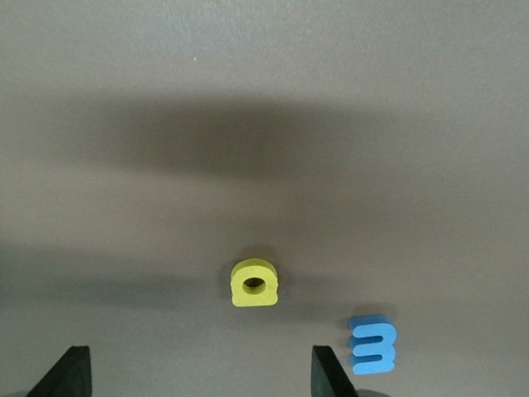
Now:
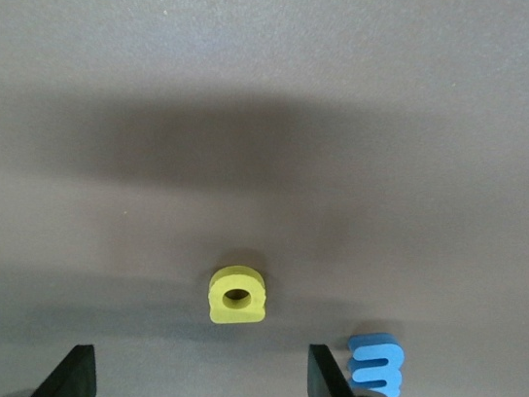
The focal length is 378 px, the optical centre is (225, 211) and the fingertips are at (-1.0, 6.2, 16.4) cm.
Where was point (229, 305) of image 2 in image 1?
[248, 291]
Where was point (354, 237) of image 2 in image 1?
[352, 232]
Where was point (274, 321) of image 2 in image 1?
[285, 304]
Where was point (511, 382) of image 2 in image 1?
[491, 356]
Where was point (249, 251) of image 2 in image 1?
[263, 246]
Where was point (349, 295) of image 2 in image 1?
[350, 281]
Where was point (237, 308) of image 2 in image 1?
[254, 294]
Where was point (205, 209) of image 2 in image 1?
[223, 203]
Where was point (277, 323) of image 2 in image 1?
[288, 306]
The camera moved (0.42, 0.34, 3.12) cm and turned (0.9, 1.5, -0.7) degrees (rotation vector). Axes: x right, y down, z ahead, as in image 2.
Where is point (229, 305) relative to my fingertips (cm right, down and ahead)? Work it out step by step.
Same point in image 1: (248, 291)
Lens distortion: small
With the camera's turn undone = (248, 291) rotated by (-0.9, -1.5, 0.7) degrees = (237, 297)
Disparity in x = 237 - 229 = 8 px, too small to triangulate
Depth ≈ 16.0 cm
Right of the camera = (x - centre x) × depth / focal length = (229 - 225) × 16.0 / 378 = 0.2 cm
Down from the camera = (y - centre y) × depth / focal length = (305 - 211) × 16.0 / 378 = 4.0 cm
Offset = (right, down, depth) - fingertips = (0.2, 4.0, 16.0) - (-1.0, 6.2, 16.4) = (1.2, -2.2, -0.4) cm
Would closing now pinch that exact spot? no
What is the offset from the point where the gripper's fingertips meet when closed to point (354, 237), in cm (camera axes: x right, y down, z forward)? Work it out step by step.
Same point in image 1: (352, 232)
Lens distortion: small
With the camera's turn undone = (352, 232) rotated by (-0.9, -1.5, 0.7) degrees = (341, 239)
Disparity in x = 341 - 354 = -13 px
Pixels from centre = 341 - 225 = 116 px
Depth = (focal length × move right - pixels from centre × move ahead) / disparity = (378 × 0.42 - 116 × 3.12) / (-13) = (158.76 - 361.92) / (-13) = -203.16 / (-13) = 15.6 cm
Right of the camera = (x - centre x) × depth / focal length = (354 - 225) × 15.6 / 378 = 5.3 cm
Down from the camera = (y - centre y) × depth / focal length = (237 - 211) × 15.6 / 378 = 1.1 cm
Offset = (right, down, depth) - fingertips = (5.3, 1.1, 15.6) - (-1.0, 6.2, 16.4) = (6.3, -5.1, -0.8) cm
Would closing now pinch that exact spot? no
